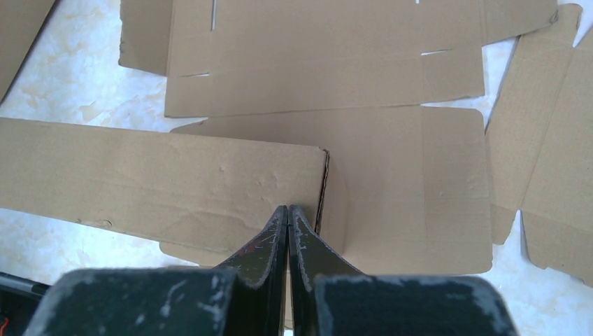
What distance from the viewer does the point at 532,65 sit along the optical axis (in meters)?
0.303

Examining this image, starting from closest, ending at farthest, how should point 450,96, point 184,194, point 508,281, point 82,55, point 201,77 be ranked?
point 184,194 < point 508,281 < point 450,96 < point 201,77 < point 82,55

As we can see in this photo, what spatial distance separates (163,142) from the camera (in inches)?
6.86

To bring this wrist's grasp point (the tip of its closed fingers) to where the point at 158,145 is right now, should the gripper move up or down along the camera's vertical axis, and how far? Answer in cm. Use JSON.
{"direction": "up", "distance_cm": 3.5}

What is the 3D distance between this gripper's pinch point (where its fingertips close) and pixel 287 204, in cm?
0.4

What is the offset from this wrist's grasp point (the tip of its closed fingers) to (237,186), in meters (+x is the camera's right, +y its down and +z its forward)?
(-0.027, -0.012, 0.009)

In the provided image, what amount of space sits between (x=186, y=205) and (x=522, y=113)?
0.324 m

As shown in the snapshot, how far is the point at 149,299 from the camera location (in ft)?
0.103

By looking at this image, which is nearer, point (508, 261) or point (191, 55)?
point (508, 261)

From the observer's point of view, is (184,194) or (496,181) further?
(496,181)

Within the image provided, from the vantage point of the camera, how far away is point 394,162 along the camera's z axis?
0.321 metres

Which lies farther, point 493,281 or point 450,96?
point 450,96

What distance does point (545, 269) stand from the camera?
27.7 centimetres

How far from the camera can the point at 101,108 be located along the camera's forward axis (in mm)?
425

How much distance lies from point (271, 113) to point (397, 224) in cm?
19.0

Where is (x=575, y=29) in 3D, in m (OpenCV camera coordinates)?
(0.278, -0.141, 0.299)

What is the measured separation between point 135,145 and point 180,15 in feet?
1.046

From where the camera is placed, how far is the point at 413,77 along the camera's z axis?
329 mm

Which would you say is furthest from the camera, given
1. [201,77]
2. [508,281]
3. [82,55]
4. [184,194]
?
[82,55]

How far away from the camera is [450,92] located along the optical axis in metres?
0.318

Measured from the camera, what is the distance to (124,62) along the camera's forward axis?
372mm

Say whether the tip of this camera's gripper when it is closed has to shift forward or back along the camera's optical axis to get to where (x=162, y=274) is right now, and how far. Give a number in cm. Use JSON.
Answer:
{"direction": "back", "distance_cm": 11.6}

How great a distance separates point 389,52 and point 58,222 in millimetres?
488

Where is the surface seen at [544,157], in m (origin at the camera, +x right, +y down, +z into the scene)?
(0.239, -0.013, 0.289)

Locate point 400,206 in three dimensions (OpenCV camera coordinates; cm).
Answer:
(10.7, 3.8, 31.3)

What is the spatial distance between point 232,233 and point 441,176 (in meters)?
0.239

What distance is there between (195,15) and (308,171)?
0.364 meters
